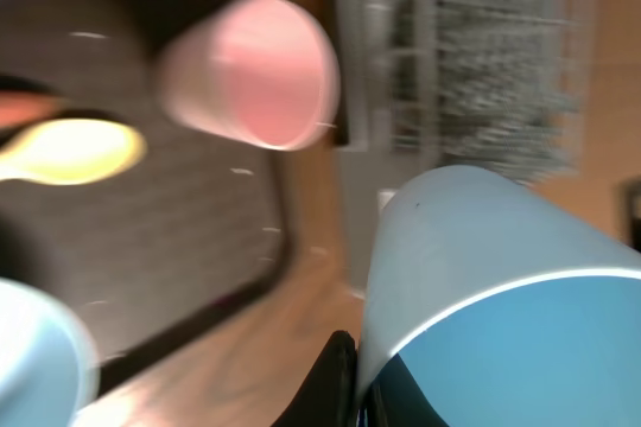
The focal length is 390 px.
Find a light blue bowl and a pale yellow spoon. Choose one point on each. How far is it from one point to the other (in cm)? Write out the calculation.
Light blue bowl: pixel (36, 356), depth ≈ 19.9 cm
Pale yellow spoon: pixel (68, 152), depth ≈ 19.8 cm
Gap across the image ≈ 10.8 cm
Depth gap = 19.9 - 19.8 = 0.1 cm
Total distance = √(gap across the image² + depth gap²) = √(10.8² + 0.1²) = 10.8 cm
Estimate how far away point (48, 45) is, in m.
0.19
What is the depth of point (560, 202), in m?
0.86
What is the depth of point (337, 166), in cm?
35.8
